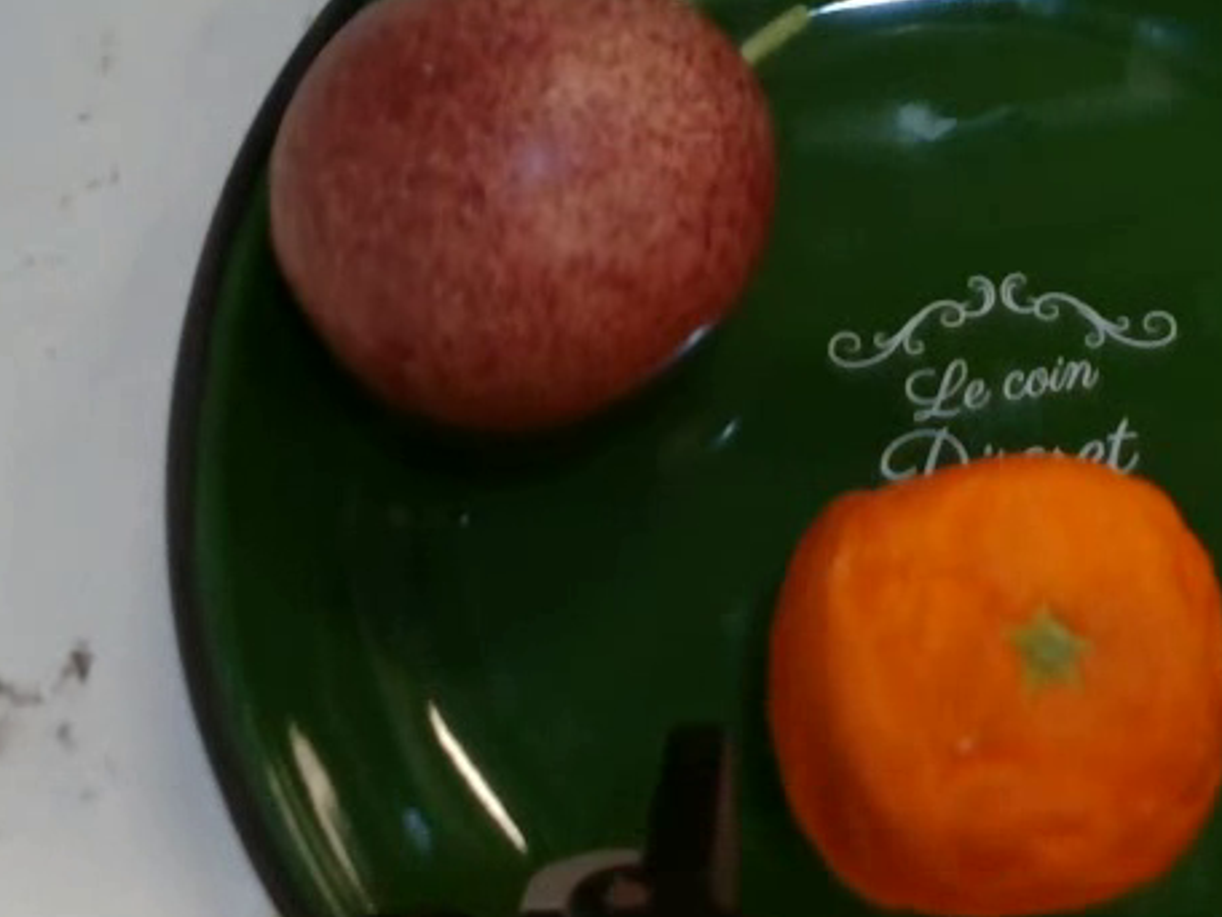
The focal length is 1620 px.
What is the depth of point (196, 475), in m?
0.214
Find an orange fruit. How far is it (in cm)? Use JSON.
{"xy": [1003, 658], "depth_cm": 19.3}
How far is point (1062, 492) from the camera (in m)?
0.200
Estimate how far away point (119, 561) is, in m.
0.242
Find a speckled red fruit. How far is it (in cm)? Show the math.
Pixel: (526, 151)
Opposite edges: (329, 347), (706, 22)
Span in the image = √((706 − 329)² + (347 − 22)²) = 498 px
Actual span ≈ 6.5 cm
Depth = focal length × actual span ÷ span in the image = 1620 × 6.5 ÷ 498 = 21.1 cm
